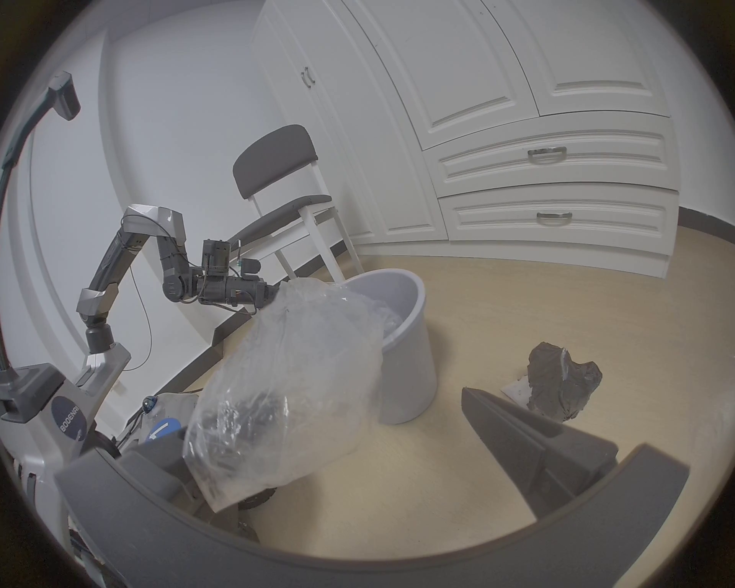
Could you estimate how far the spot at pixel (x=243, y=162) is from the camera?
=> 0.678 m
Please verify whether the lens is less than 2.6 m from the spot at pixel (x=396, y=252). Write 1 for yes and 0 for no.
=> 1
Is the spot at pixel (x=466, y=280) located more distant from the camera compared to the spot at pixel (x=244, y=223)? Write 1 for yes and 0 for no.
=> 0
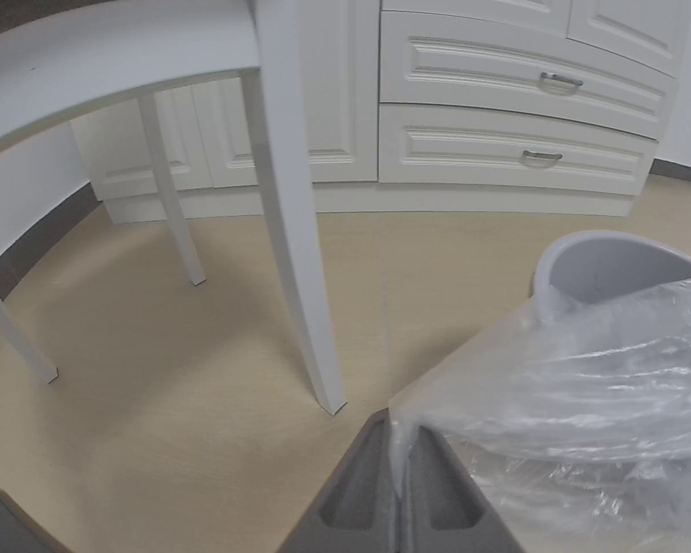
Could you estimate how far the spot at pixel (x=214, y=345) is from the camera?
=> 0.439 m
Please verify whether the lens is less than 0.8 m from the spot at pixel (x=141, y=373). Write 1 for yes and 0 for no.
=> 1
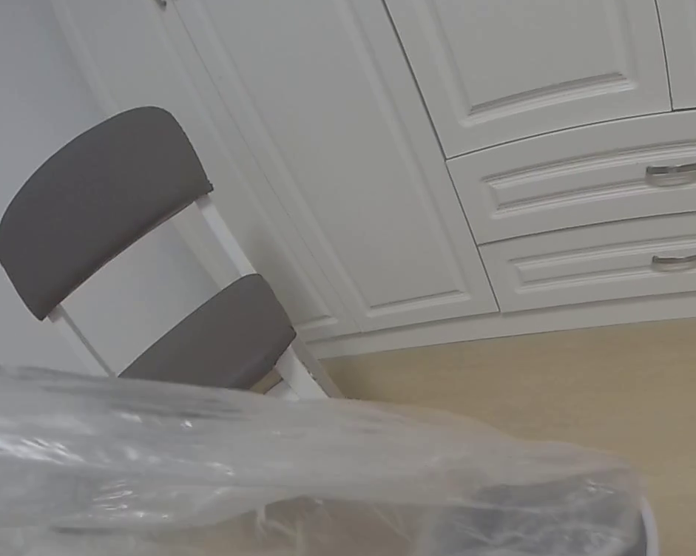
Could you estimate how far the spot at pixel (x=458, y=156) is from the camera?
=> 0.690 m
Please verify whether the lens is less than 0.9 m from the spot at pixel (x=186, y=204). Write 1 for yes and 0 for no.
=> 1
